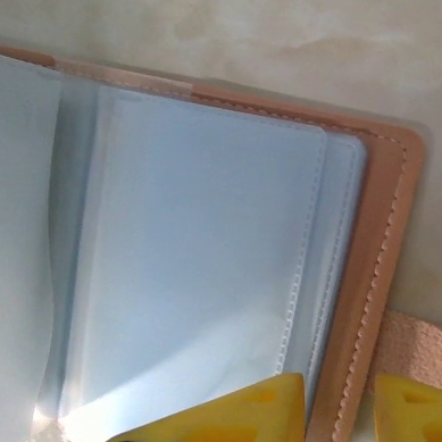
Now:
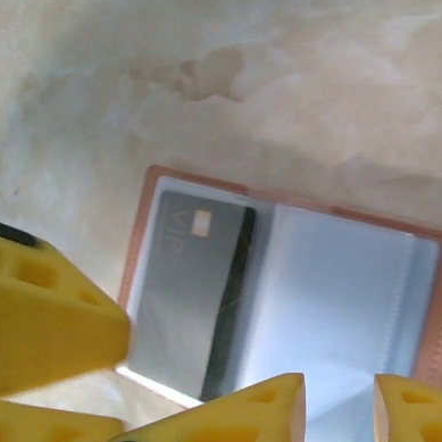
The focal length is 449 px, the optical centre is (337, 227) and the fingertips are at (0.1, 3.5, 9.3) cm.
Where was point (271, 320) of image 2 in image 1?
[116, 255]
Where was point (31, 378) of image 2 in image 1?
out of view
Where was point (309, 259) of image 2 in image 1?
[160, 173]
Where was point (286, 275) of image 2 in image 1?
[129, 194]
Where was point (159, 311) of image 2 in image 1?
out of view
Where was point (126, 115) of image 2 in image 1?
out of view
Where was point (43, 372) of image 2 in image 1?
out of view
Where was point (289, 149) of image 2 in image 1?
out of view
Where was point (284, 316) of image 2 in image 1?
[138, 250]
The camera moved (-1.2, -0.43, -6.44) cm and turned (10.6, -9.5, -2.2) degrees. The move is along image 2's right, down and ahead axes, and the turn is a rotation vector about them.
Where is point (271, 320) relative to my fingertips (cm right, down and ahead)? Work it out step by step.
Match in image 1: (116, 255)
Lens distortion: small
Without the rotation = (116, 255) rotated by (-10.6, 9.5, 2.2) degrees = (196, 329)
Parallax in x = 196 − 271 = -75 px
Pixels from centre = 196 − 337 = -141 px
Depth = (focal length × move right − pixels from centre × move ahead) / parallax = (449 × (-1.2) − (-141) × (-6.44)) / (-75) = (-538.8 − 908.04) / (-75) = -1446.84 / (-75) = 19.3 cm
Right of the camera = (x − centre x) × depth / focal length = (271 − 337) × 19.3 / 449 = -2.8 cm
Down from the camera = (y − centre y) × depth / focal length = (320 − 227) × 19.3 / 449 = 4.0 cm
Offset = (right, down, depth) − fingertips = (-2.8, 4.0, 19.3) − (0.1, 3.5, 9.3) = (-2.9, 0.5, 10.0) cm
Would the fingertips close on that exact spot? no
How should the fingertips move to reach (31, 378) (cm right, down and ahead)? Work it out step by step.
Match in image 1: out of view, so can't triangulate
Estimated depth ≈ 11.6 cm
Right of the camera = (x − centre x) × depth / focal length = (31 − 337) × 11.6 / 449 = -7.9 cm
Down from the camera = (y − centre y) × depth / focal length = (378 − 227) × 11.6 / 449 = 3.9 cm
Offset = (right, down, depth) − fingertips = (-7.9, 3.9, 11.6) − (0.1, 3.5, 9.3) = (-8.0, 0.4, 2.3) cm
Would the fingertips close on that exact spot? no
